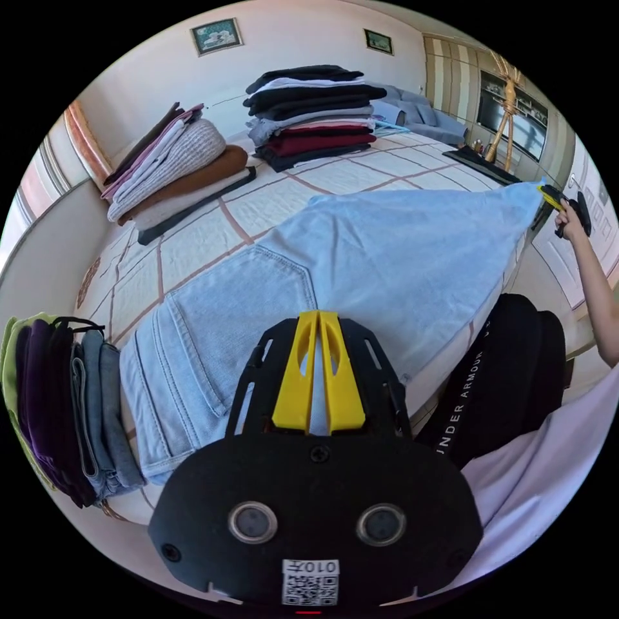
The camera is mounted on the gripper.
- Compute the depth difference, the surface at (301, 234) minus the surface at (171, 441).
- I'd say 13.4 centimetres.
- is the surface at (158, 274) more distant from the lens than the surface at (393, 332)
Return a boolean.
- true
- How far away from the viewer does the surface at (198, 440) sit?
- Estimated at 15.3 centimetres.
